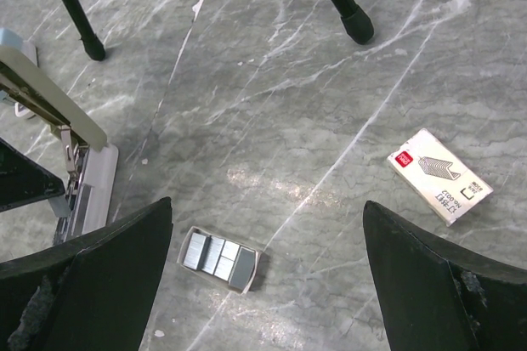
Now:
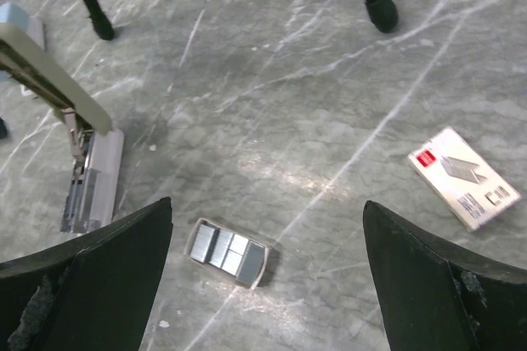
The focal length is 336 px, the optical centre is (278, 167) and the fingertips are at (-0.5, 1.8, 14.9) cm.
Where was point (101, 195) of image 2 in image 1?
[94, 210]
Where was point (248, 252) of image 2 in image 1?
[239, 258]
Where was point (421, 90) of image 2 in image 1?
[397, 96]
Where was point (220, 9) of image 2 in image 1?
[207, 28]
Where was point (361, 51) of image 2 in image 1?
[341, 62]
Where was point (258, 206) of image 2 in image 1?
[248, 212]
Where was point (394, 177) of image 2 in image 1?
[376, 178]
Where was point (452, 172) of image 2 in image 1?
[429, 171]
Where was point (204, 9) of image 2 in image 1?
[191, 29]
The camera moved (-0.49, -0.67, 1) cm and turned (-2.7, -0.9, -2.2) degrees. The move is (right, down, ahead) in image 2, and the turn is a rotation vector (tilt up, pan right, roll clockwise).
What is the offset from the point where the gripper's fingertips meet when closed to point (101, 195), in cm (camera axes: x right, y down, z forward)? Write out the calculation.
Match in image 1: (94, 210)
Lens distortion: small
Without the rotation = (94, 210) rotated by (2.7, 0.9, 2.2) degrees = (100, 187)
Shift in y = 187 - 195 = -8 px, too small to triangulate
Estimated depth ~ 28.4 cm
Right of the camera ~ -15.1 cm
Down from the camera ~ 2.3 cm
Offset = (right, down, depth) - fingertips = (-15.1, 2.3, 28.4) - (-0.5, 1.8, 14.9) = (-14.6, 0.5, 13.5) cm
Between the fingers? no
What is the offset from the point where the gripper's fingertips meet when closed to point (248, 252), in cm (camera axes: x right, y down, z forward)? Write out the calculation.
Match in image 1: (239, 258)
Lens distortion: small, but there's too little parallax to triangulate reliably
Estimated depth ~ 22.9 cm
Right of the camera = (x - centre x) * depth / focal length = (248 - 278) * 22.9 / 336 = -2.0 cm
Down from the camera = (y - centre y) * depth / focal length = (252 - 167) * 22.9 / 336 = 5.8 cm
Offset = (right, down, depth) - fingertips = (-2.0, 5.8, 22.9) - (-0.5, 1.8, 14.9) = (-1.5, 4.0, 8.0) cm
Between the fingers? no
